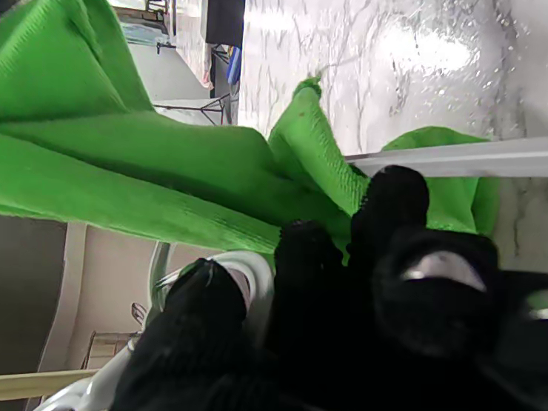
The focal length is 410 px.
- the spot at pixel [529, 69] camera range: 19.4 cm
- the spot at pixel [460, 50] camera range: 24.2 cm
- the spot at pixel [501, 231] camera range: 21.2 cm
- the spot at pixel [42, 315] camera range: 66.1 cm
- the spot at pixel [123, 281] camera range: 73.4 cm
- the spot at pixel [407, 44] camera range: 29.5 cm
